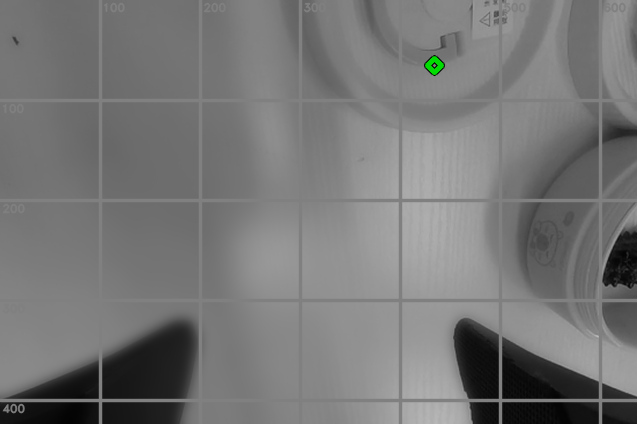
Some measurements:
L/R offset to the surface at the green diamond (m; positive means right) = 0.050
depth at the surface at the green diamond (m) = 0.200
